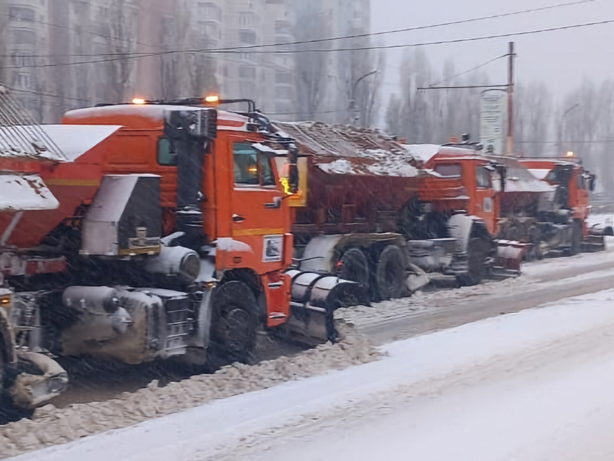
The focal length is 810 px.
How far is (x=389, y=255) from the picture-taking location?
14978 millimetres

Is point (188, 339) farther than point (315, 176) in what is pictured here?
No

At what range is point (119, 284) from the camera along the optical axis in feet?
27.4

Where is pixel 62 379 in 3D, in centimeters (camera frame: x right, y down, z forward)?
(-206, 125, 681)

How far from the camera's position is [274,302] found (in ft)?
31.9

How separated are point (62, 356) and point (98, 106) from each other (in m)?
2.95

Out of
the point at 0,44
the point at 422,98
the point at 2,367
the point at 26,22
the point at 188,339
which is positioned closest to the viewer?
the point at 2,367

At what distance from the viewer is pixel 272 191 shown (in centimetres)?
960

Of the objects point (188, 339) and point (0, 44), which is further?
point (0, 44)

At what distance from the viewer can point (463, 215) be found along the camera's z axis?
17.3 meters

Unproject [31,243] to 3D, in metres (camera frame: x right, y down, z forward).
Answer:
(-2.51, 0.11, 7.37)

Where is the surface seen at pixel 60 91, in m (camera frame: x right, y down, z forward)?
(-11.65, -6.59, 38.25)

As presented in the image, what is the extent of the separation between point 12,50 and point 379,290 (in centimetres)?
2628

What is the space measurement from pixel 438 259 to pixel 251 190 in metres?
8.11

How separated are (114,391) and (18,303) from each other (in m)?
1.40

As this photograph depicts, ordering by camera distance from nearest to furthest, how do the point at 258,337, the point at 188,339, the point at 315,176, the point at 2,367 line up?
1. the point at 2,367
2. the point at 188,339
3. the point at 258,337
4. the point at 315,176

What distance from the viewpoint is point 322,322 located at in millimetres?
9924

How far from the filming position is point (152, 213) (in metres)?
8.01

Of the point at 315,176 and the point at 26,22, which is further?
the point at 26,22

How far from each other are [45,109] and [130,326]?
3178cm

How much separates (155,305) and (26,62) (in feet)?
111

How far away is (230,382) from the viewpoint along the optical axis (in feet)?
26.6

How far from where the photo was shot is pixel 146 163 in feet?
28.7
